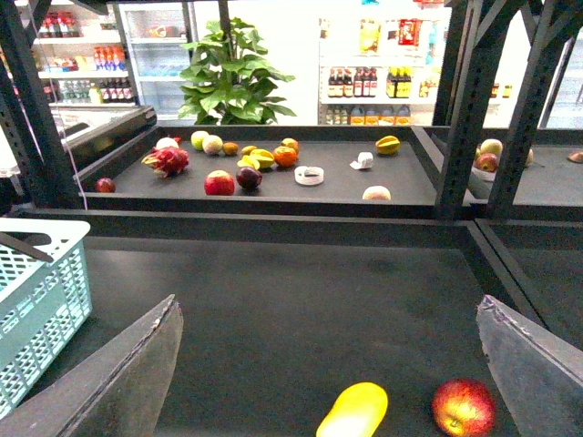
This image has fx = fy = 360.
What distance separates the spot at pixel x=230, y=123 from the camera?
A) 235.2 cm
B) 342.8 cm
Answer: A)
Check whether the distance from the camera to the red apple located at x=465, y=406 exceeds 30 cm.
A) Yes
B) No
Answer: A)
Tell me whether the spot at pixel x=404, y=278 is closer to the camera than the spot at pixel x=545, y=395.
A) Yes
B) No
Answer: B)
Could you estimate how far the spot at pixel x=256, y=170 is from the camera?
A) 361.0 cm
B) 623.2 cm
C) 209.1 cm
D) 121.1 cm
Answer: D)
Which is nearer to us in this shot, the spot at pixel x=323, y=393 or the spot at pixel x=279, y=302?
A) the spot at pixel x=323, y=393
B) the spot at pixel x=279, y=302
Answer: A)
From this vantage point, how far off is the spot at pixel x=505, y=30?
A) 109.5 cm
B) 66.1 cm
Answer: B)
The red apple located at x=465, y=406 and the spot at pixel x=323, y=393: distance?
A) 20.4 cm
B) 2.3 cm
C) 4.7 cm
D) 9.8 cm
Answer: A)
